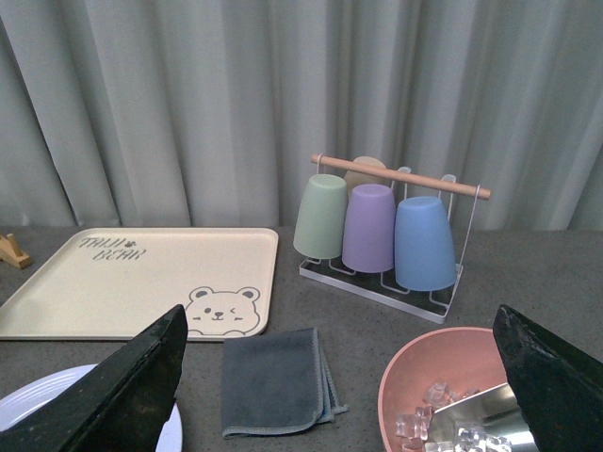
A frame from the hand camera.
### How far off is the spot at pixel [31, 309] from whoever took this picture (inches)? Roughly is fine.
22 in

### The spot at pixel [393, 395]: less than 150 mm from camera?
No

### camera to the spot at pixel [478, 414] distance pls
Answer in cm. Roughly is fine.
33 cm

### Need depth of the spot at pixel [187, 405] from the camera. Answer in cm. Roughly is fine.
41 cm

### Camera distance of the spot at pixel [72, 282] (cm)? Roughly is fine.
60 cm

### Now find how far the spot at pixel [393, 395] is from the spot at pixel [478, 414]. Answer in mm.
73 mm

